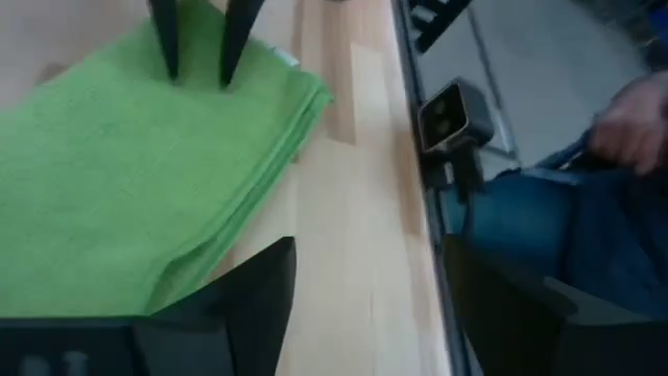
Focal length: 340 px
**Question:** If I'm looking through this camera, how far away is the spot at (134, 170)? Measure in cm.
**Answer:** 16.5cm

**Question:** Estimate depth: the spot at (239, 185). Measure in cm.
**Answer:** 18.7cm

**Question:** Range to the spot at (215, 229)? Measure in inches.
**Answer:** 6.7in

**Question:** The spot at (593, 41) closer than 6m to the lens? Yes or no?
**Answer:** yes

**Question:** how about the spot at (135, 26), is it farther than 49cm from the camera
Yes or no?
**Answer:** no

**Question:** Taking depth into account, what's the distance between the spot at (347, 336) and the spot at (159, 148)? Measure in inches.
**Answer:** 5.5in

